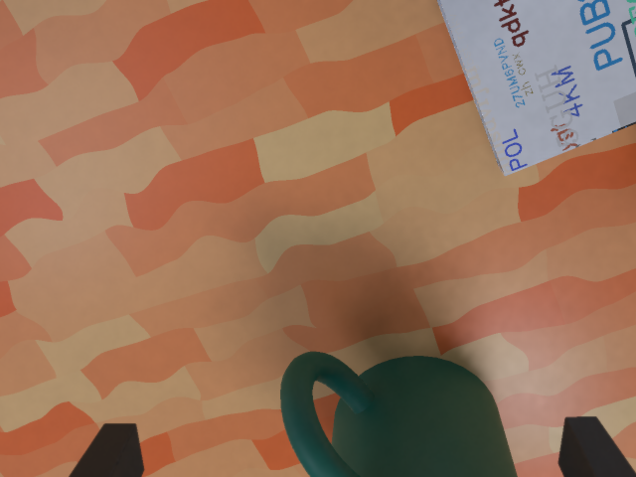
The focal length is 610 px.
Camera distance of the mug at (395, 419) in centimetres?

It's roughly 20.3cm from the lens.

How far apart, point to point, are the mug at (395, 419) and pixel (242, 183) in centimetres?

Somewhere around 9.6cm.

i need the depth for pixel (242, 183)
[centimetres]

About 21.6cm.

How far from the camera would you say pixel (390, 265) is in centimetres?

Maybe 22.3cm.

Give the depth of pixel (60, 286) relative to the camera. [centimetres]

About 23.8cm from the camera.

